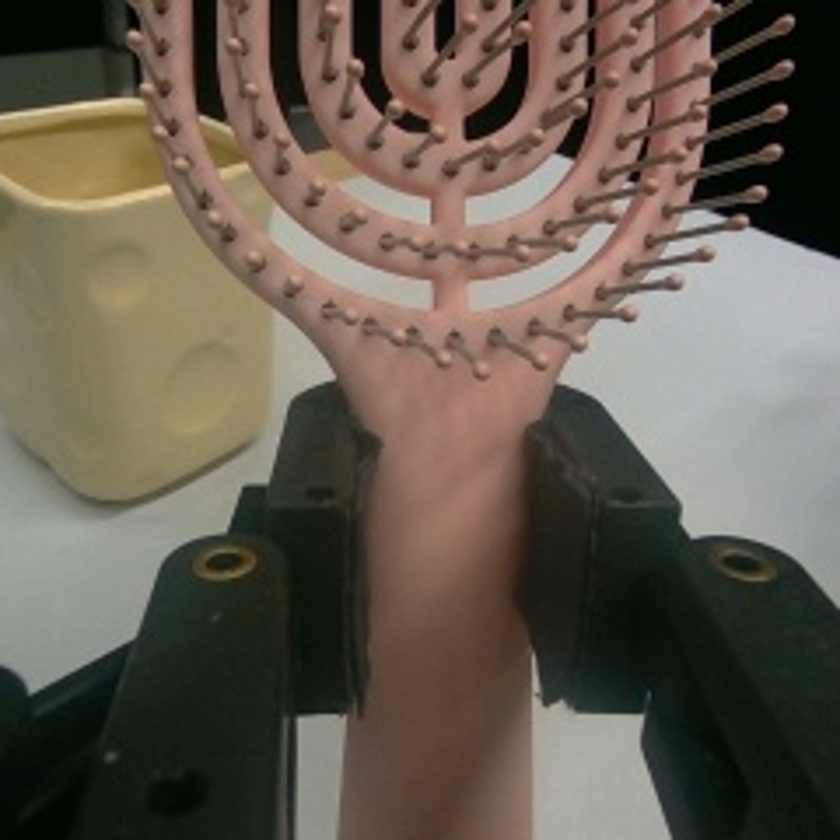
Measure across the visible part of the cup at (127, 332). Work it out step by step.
Actual span ~ 13.3 cm
Opposite edges: (68, 105), (168, 488)
Apparent span = sqrt((168 - 68)**2 + (488 - 105)**2) = 396 px
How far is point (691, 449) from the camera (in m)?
0.32
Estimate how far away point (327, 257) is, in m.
0.42
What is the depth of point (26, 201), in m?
0.19
